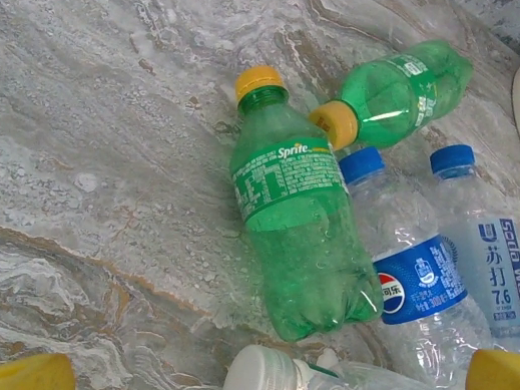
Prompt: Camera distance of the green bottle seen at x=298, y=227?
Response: about 197 mm

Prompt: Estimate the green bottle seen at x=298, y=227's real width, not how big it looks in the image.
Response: about 57 mm

